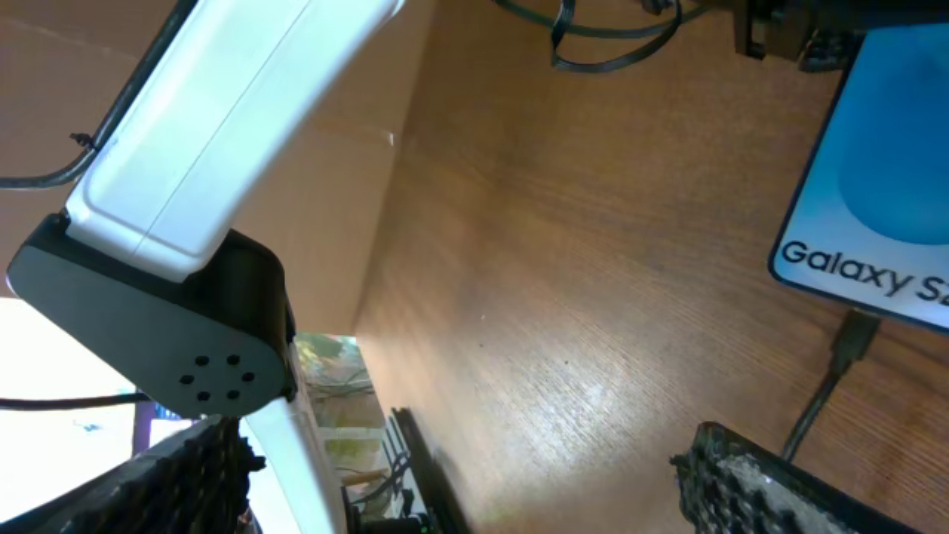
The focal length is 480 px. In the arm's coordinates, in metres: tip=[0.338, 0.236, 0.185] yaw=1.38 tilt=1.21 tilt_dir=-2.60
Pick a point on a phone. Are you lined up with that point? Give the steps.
Phone: pixel (862, 245)
Where the gripper would land if it went straight down: (915, 442)
Gap right in the picture ≈ 0.004 m
Gap up in the picture ≈ 0.079 m
Picture right, in the arm's axes = (cos(yaw), sin(yaw)) = (cos(1.38), sin(1.38)) = (0.190, 0.982)
Picture up, in the arm's axes = (-sin(yaw), cos(yaw)) = (-0.982, 0.190)
Move = gap right × picture right + gap up × picture up = 0.004 × (0.190, 0.982) + 0.079 × (-0.982, 0.190) = (-0.077, 0.019) m
New position = tip + move = (0.338, 0.236) + (-0.077, 0.019) = (0.261, 0.255) m
Distance to move = √((-0.077)² + 0.019²) = 0.079 m
Lined up (within 0.02 m)? 0.079 ≥ 0.02, so no
